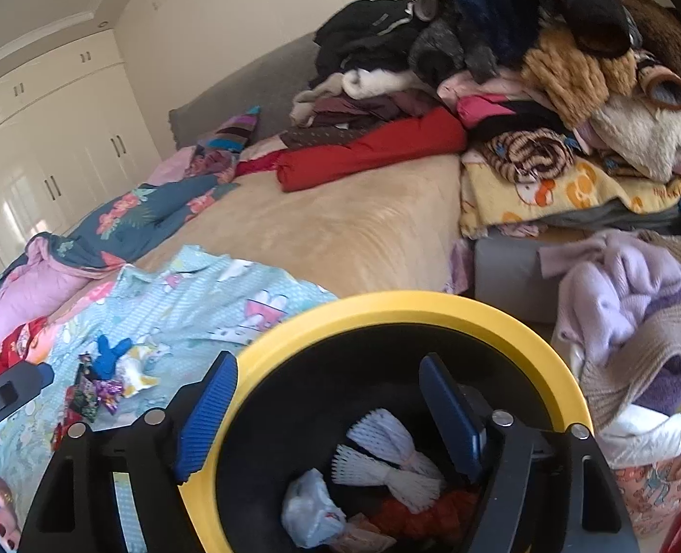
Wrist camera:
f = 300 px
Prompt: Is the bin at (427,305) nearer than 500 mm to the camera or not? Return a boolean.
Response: True

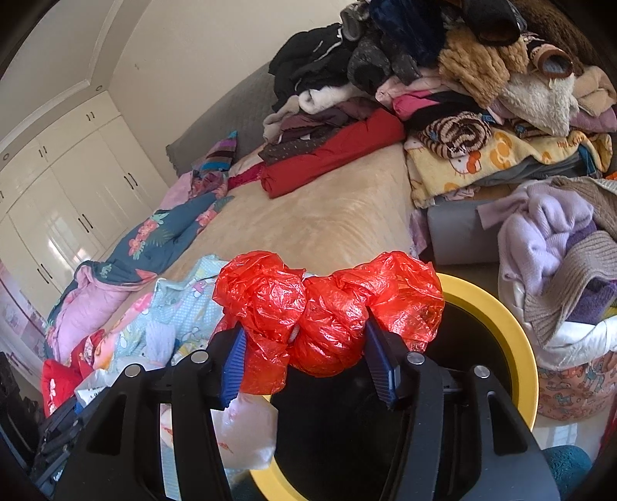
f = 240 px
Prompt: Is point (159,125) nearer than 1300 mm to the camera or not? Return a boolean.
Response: False

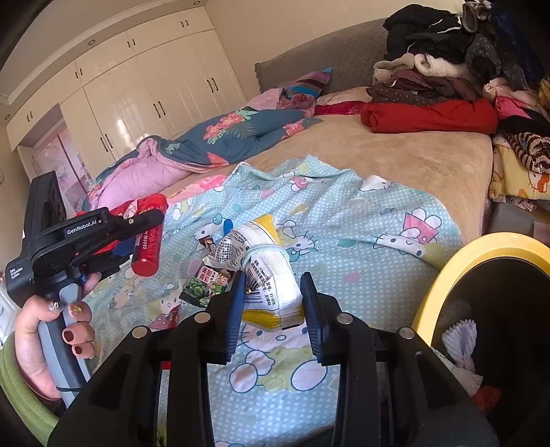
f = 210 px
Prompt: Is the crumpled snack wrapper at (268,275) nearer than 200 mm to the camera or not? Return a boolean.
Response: True

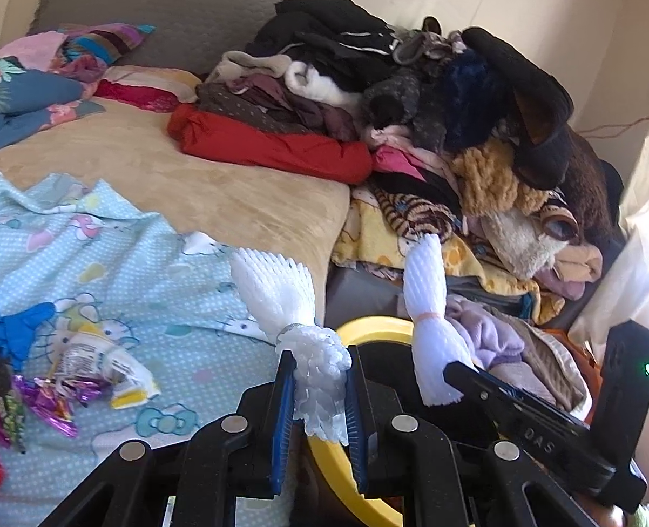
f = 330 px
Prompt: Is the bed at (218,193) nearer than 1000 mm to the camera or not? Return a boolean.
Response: True

